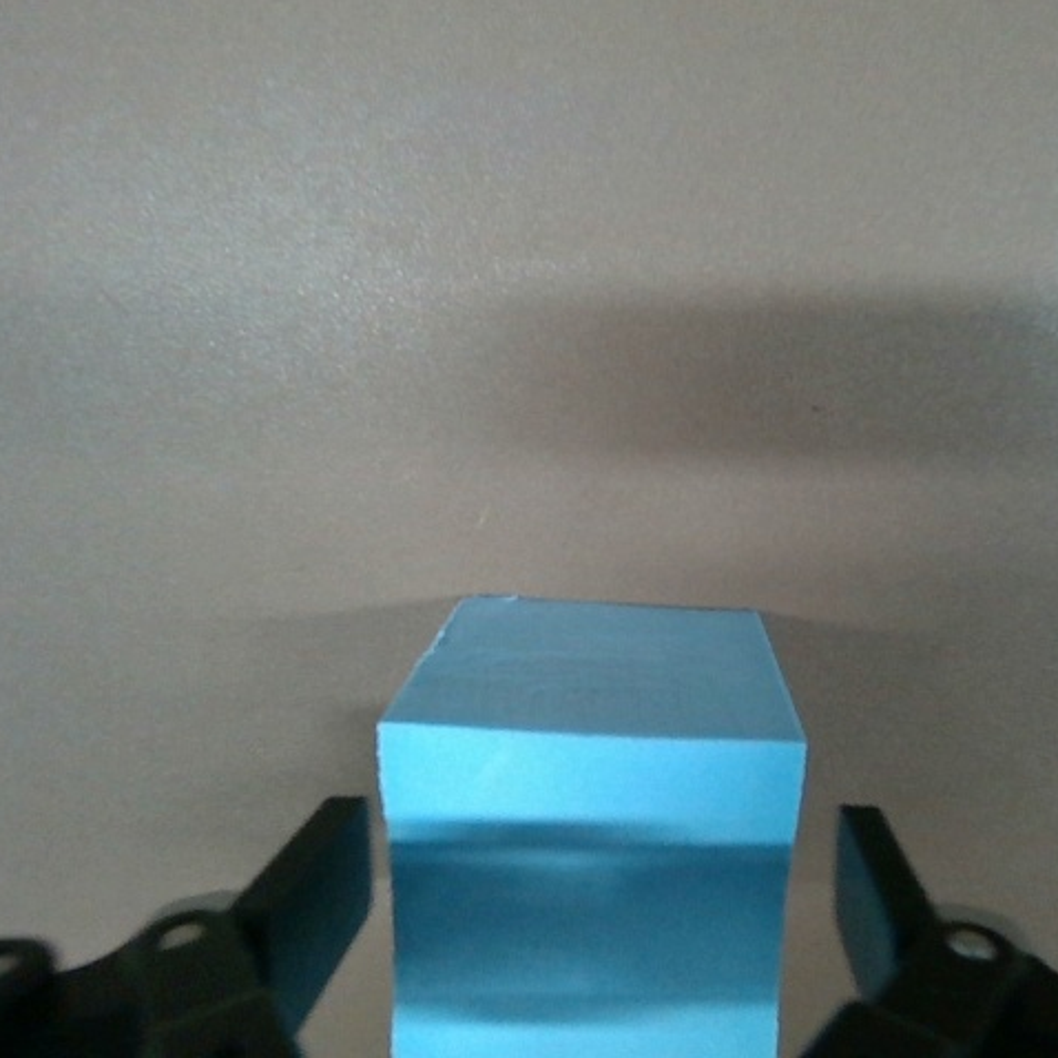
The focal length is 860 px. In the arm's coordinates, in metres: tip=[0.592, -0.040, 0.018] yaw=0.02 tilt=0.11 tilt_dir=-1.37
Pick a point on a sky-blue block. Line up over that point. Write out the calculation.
Sky-blue block: pixel (594, 760)
Where the gripper would land: (603, 860)
Gap right in the picture ≈ 0.002 m
Gap up in the picture ≈ 0.042 m
Picture right, in the arm's axes = (cos(yaw), sin(yaw)) = (cos(0.02), sin(0.02)) = (1.000, 0.020)
Picture up, in the arm's axes = (-sin(yaw), cos(yaw)) = (-0.020, 1.000)
Move = gap right × picture right + gap up × picture up = 0.002 × (1.000, 0.020) + 0.042 × (-0.020, 1.000) = (0.001, 0.042) m
New position = tip + move = (0.592, -0.040) + (0.001, 0.042) = (0.593, 0.002) m
Distance to move = √(0.001² + 0.042²) = 0.042 m
Already lined up (within 0.02 m)? 0.042 ≥ 0.02, so no
